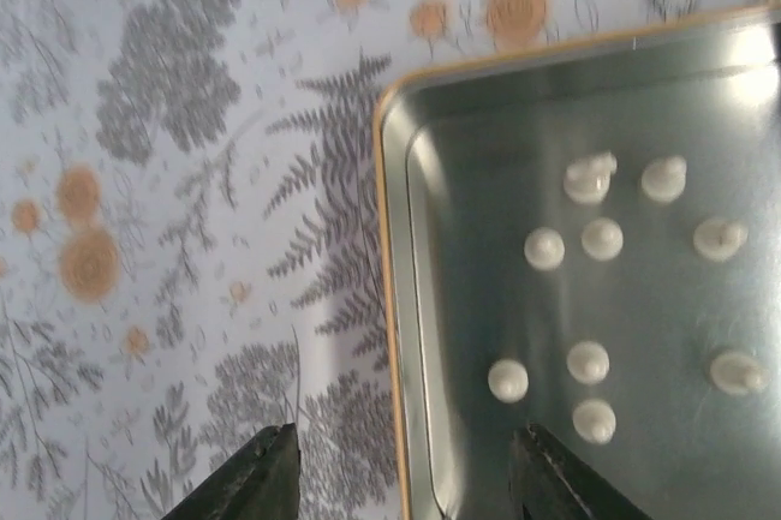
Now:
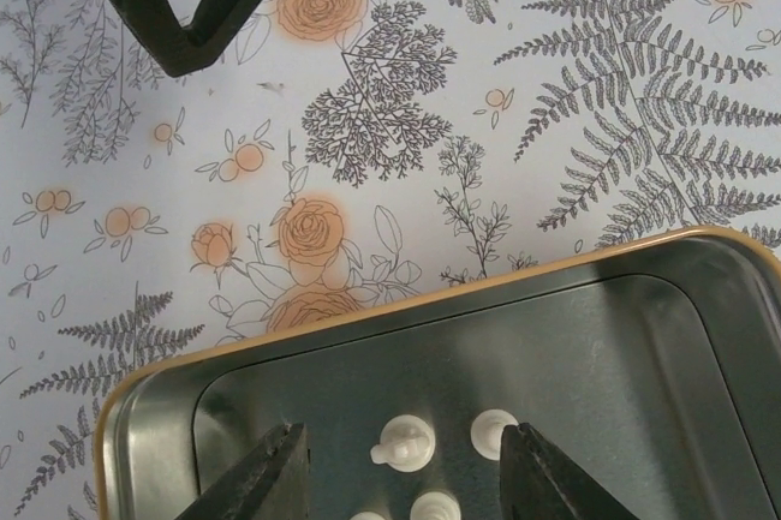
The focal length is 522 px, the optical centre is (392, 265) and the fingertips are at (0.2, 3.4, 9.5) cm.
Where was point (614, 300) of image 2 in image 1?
out of view
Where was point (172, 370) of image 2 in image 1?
[427, 82]
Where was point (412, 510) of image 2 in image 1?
[584, 231]
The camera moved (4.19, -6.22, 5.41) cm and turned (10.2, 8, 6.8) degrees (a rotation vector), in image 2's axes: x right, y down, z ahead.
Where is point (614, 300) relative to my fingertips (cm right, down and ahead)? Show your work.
Same point in image 1: out of view, so can't triangulate
Estimated depth ≈ 17.7 cm
Right of the camera = (x - centre x) · depth / focal length = (614 - 392) · 17.7 / 522 = 7.5 cm
Down from the camera = (y - centre y) · depth / focal length = (300 - 265) · 17.7 / 522 = 1.2 cm
Offset = (right, down, depth) - fingertips = (7.5, 1.2, 17.7) - (0.2, 3.4, 9.5) = (7.3, -2.2, 8.2) cm
Is that point where the fingertips would close? no
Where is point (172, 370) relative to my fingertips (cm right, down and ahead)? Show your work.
Same point in image 1: (427, 82)
Lens distortion: small
Corrected for the turn = (427, 82) rotated by (-10.2, -8, -6.8) degrees = (338, 182)
Shift in y = 182 - 370 = -188 px
Pixels from centre = 182 - 265 = -83 px
Depth = (focal length · move down - pixels from centre · move ahead) / shift = (522 · (-6.22) - (-83) · 5.41) / (-188) = (-3246.84 - (-449.03)) / (-188) = -2797.81 / (-188) = 14.9 cm
Right of the camera = (x - centre x) · depth / focal length = (172 - 392) · 14.9 / 522 = -6.3 cm
Down from the camera = (y - centre y) · depth / focal length = (370 - 265) · 14.9 / 522 = 3.0 cm
Offset = (right, down, depth) - fingertips = (-6.3, 3.0, 14.9) - (0.2, 3.4, 9.5) = (-6.5, -0.4, 5.4) cm
Is that point where the fingertips would close? no
